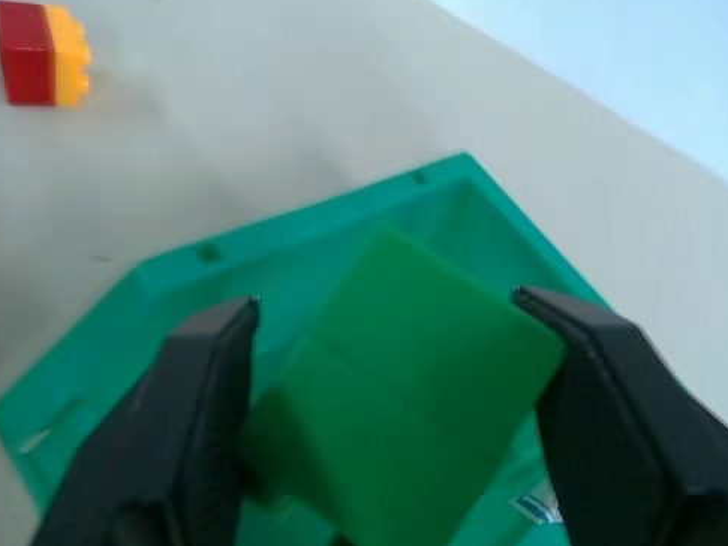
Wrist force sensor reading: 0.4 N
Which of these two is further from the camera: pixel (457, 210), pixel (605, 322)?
Pixel (457, 210)

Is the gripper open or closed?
Partly open, around an object.

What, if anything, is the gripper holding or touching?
The gripper appears to be holding a green block.

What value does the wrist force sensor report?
The wrist force sensor reports 0.4 N.

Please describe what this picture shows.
The picture shows a green block between two dark gripper fingers above a teal tray, with a red and yellow toy brick piece on the pale surface nearby.

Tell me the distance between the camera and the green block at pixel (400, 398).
8.2 cm

